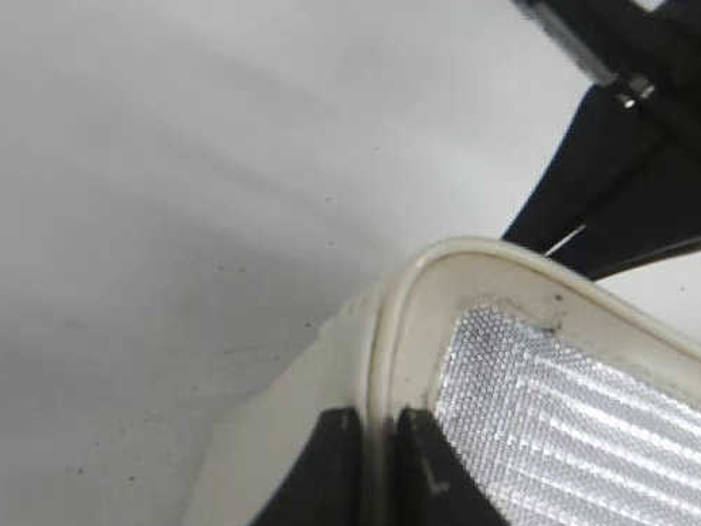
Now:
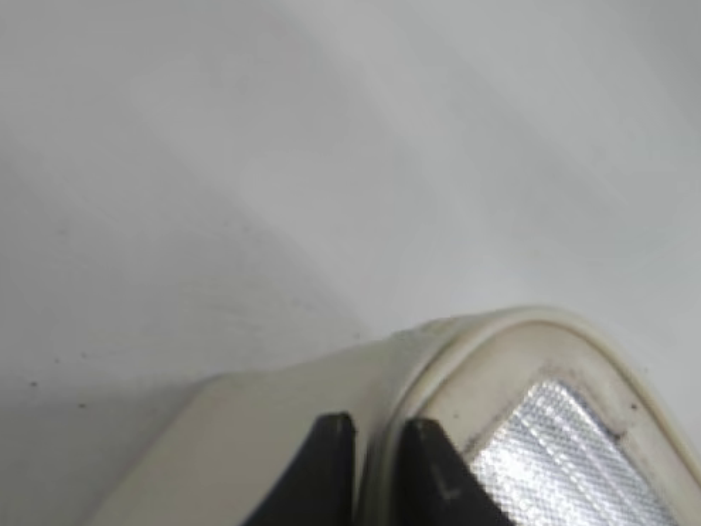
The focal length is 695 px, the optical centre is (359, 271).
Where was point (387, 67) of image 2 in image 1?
[326, 69]
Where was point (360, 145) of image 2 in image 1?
[322, 150]
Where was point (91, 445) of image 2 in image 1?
[147, 506]
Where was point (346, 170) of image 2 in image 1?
[315, 178]
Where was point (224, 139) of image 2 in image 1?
[190, 186]
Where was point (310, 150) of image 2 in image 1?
[275, 170]
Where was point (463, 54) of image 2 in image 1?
[397, 33]
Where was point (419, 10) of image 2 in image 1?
[342, 6]
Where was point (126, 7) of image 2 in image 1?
[63, 95]
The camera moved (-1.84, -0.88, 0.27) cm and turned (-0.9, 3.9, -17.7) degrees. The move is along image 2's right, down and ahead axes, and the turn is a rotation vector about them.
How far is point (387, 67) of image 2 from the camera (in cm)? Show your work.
In image 1: (326, 69)
Lens distortion: small
Corrected for the turn = (326, 69) rotated by (0.9, -3.9, 17.7) degrees = (344, 49)
Disparity in x = 344 - 387 = -43 px
Pixels from centre = 344 - 359 = -15 px
Depth = (focal length * move right - pixels from centre * move ahead) / disparity = (695 * (-1.84) - (-15) * 0.27) / (-43) = (-1278.8 - (-4.05)) / (-43) = -1274.75 / (-43) = 29.6 cm
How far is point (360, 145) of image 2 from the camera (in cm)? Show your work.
In image 1: (322, 150)
Lens distortion: small
Corrected for the turn = (322, 150) rotated by (0.9, -3.9, 17.7) degrees = (316, 126)
Disparity in x = 316 - 360 = -44 px
Pixels from centre = 316 - 359 = -43 px
Depth = (focal length * move right - pixels from centre * move ahead) / disparity = (695 * (-1.84) - (-43) * 0.27) / (-44) = (-1278.8 - (-11.61)) / (-44) = -1267.19 / (-44) = 28.8 cm
